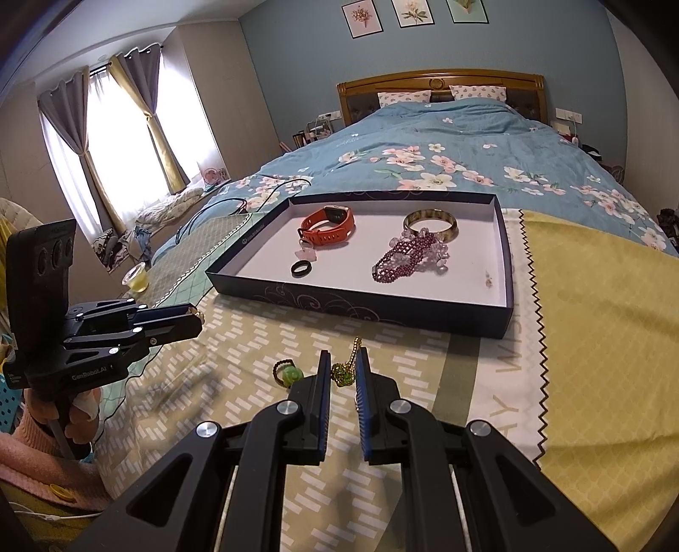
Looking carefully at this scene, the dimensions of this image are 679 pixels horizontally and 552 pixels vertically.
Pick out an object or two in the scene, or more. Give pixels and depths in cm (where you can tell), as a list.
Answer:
- dark blue tray (360, 301): 19.0 cm
- green-stone ring (288, 374)

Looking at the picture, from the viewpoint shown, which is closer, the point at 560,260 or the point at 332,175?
the point at 560,260

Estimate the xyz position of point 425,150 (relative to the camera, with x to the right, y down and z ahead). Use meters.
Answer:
(0.277, -0.474, 0.734)

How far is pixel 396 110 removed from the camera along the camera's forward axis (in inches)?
60.16

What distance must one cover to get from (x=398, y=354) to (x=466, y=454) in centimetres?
11.3

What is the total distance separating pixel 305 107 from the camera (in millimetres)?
2187

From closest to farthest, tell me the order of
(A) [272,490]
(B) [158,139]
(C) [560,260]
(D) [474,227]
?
1. (A) [272,490]
2. (C) [560,260]
3. (D) [474,227]
4. (B) [158,139]

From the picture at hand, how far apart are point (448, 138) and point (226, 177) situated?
2147mm

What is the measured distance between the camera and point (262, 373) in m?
0.189

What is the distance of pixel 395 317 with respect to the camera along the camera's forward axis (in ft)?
0.614

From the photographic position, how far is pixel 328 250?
0.959 feet

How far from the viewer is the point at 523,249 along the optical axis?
21.8 cm

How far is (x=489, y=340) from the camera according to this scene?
161 millimetres

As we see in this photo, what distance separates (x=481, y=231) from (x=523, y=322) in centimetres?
13.1

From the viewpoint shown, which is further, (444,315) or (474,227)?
(474,227)

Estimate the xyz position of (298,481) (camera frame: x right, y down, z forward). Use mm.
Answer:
(-25, 109, 123)

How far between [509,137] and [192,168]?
106.40 inches

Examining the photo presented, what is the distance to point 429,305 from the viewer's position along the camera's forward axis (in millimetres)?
165
